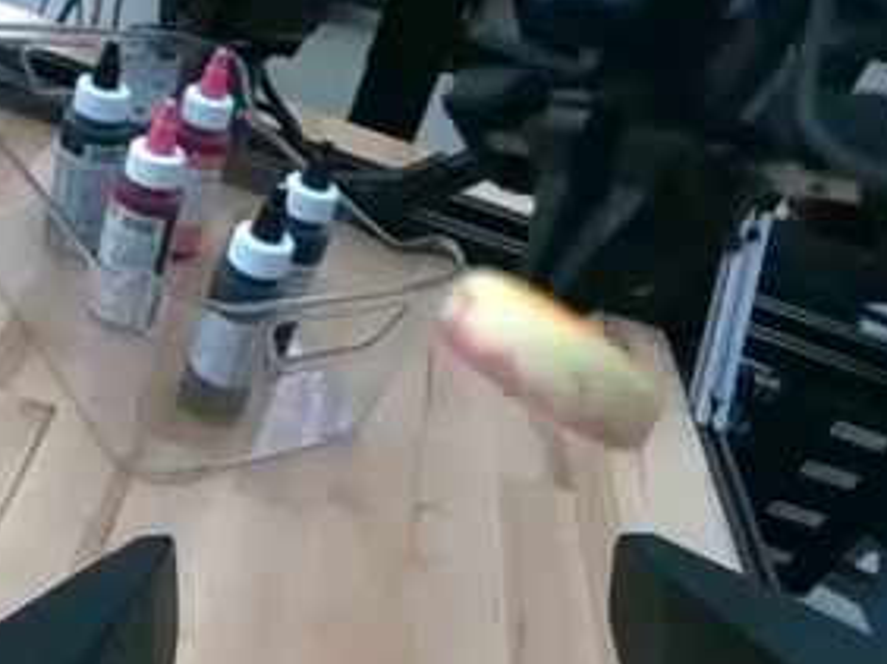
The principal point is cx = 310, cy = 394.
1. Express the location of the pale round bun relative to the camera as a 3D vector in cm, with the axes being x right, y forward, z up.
(6.9, 32.1, 1.6)
